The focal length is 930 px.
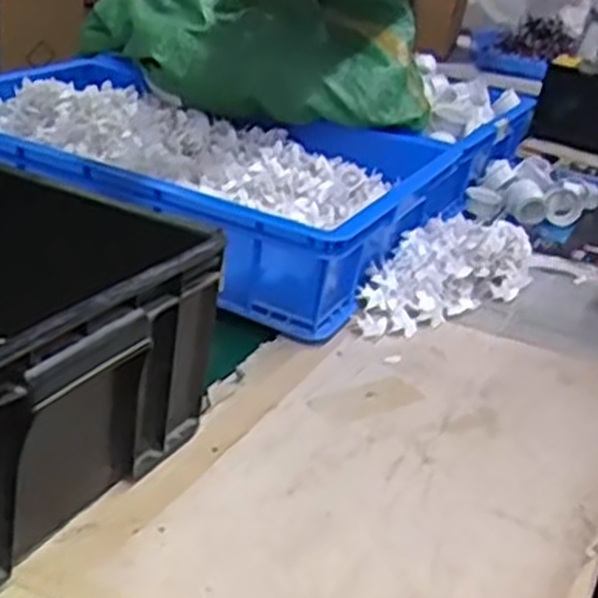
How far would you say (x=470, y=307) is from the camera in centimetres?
108.4

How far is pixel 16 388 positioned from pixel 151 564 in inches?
6.53

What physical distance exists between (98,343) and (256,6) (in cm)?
85.0

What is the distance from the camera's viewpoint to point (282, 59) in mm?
1318

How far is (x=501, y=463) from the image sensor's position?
2.612 ft

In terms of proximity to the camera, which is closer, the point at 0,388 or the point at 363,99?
the point at 0,388

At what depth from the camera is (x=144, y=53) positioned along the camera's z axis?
49.54 inches

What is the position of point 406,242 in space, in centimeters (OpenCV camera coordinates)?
(13.2, -6.9, 115.0)

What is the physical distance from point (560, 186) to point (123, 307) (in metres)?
1.04

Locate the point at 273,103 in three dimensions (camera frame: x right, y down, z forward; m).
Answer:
(-0.036, -0.274, 1.308)

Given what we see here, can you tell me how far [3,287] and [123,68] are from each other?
650 mm

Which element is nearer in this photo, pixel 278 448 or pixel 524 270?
pixel 278 448

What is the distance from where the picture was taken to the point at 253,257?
3.077 ft

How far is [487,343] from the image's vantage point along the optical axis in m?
1.03

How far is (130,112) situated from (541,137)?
103.2cm

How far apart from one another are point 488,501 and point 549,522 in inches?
1.92

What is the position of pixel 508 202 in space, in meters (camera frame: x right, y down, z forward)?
(0.326, -0.151, 1.467)

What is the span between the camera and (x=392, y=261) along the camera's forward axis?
1.10 meters

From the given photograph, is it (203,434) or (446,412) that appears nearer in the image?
(203,434)

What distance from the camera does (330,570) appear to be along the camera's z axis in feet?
2.10

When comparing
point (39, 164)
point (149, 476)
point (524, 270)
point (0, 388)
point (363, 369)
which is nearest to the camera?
point (0, 388)

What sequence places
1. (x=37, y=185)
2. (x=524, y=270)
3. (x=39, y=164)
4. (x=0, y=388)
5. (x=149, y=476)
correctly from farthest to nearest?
(x=524, y=270) > (x=39, y=164) > (x=37, y=185) > (x=149, y=476) > (x=0, y=388)

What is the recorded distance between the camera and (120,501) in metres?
0.67
